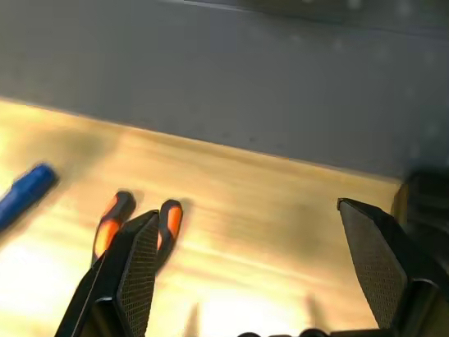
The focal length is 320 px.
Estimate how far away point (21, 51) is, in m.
0.275
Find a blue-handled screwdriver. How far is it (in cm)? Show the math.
Position in the image: (34, 184)
Opposite edges: (2, 199), (18, 216)
Apparent size = sqrt((18 - 2)**2 + (216 - 199)**2) = 23 px
Physical size ~ 1.8 cm
Distance from the camera = focal length * physical size / apparent size = 320 * 1.8 / 23 = 25.0 cm
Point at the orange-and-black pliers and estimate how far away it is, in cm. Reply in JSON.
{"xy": [120, 209], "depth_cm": 26.4}
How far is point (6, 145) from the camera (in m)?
0.306
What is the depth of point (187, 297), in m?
0.241
